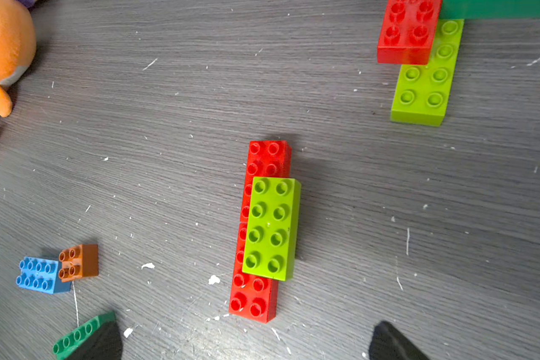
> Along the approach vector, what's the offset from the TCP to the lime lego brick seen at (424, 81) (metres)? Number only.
0.134
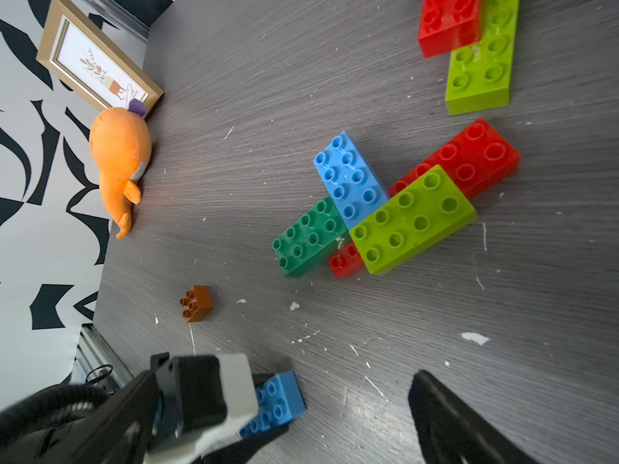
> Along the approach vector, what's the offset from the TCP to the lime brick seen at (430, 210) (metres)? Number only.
0.075
